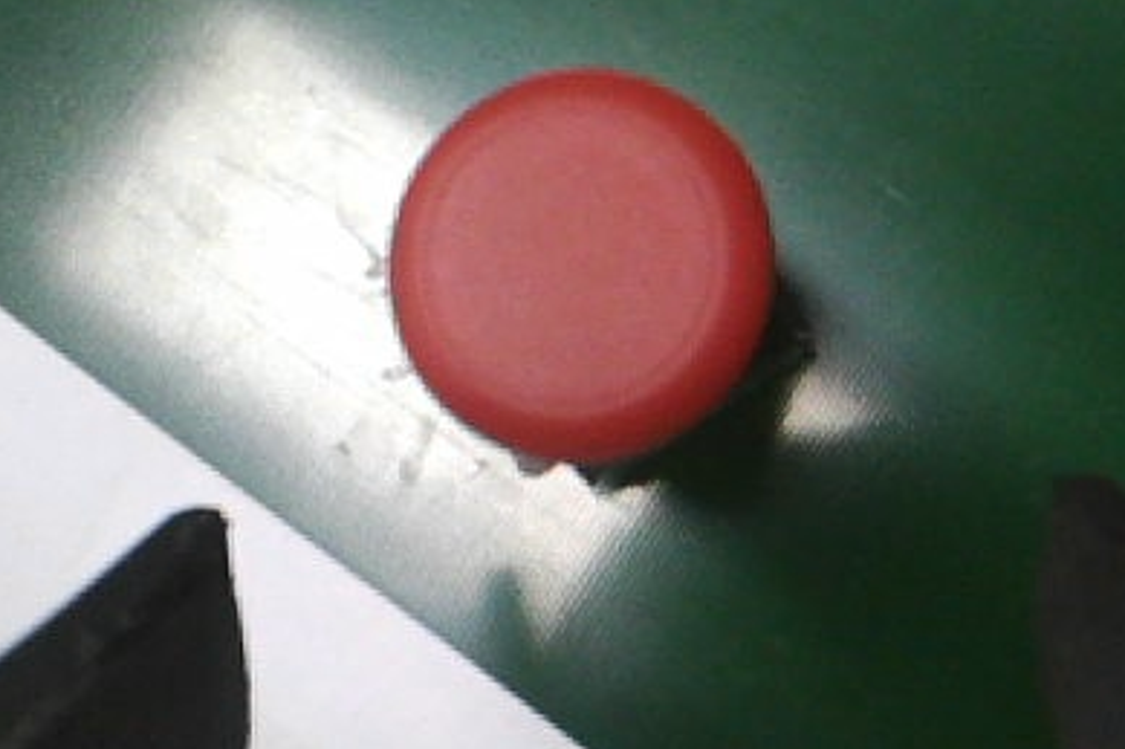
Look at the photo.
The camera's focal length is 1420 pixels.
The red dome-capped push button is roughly 3 cm across.
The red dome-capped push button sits 13 cm from the camera.
